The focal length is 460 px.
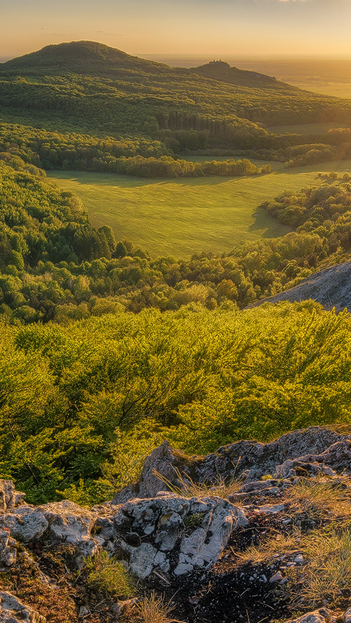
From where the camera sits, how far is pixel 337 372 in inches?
753

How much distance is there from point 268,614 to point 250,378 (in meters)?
14.5

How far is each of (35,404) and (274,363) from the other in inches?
491

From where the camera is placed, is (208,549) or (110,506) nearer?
(208,549)

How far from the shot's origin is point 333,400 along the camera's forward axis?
18.0 m

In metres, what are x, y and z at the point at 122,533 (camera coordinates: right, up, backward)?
(-0.97, -4.08, -8.61)

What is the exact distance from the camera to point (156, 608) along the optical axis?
7142 millimetres

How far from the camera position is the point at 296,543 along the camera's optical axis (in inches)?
306

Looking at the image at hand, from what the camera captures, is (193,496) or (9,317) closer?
(193,496)

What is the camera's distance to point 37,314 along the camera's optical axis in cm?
7401

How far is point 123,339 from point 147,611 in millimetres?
23692

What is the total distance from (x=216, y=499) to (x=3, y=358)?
62.7 ft

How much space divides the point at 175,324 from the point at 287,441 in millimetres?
19016

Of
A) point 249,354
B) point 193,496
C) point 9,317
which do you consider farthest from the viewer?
point 9,317

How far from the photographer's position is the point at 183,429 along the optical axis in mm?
20942

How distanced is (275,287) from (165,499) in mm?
68035

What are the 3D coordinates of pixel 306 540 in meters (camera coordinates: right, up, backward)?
(2.16, -3.78, -7.74)

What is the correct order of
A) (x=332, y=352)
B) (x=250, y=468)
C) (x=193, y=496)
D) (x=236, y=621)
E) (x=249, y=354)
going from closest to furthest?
(x=236, y=621) → (x=193, y=496) → (x=250, y=468) → (x=332, y=352) → (x=249, y=354)

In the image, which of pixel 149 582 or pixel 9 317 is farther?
pixel 9 317

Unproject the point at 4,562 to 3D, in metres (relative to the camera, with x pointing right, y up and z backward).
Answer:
(-2.57, -3.79, -7.09)

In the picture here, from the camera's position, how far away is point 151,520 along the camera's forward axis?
8.72m

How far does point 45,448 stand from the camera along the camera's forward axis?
84.5 feet

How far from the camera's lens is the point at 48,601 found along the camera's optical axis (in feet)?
22.5
